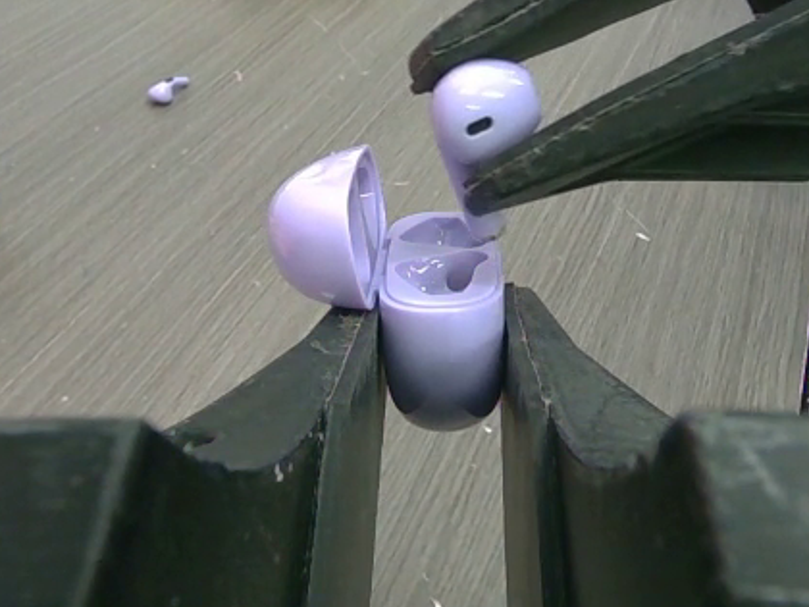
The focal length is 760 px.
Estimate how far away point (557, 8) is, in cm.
10.4
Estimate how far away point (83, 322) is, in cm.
36.4
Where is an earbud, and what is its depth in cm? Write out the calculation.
Location: (484, 103)
Edges: (444, 163), (529, 134)
Size in pixels = √((529 − 444)² + (163 − 134)²) = 90 px
Actual size ≈ 1.3 cm
Depth = focal length × actual size ÷ size in pixels = 760 × 1.3 ÷ 90 = 11.0 cm
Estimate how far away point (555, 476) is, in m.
0.07
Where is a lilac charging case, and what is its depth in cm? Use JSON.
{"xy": [434, 276], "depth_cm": 12.1}
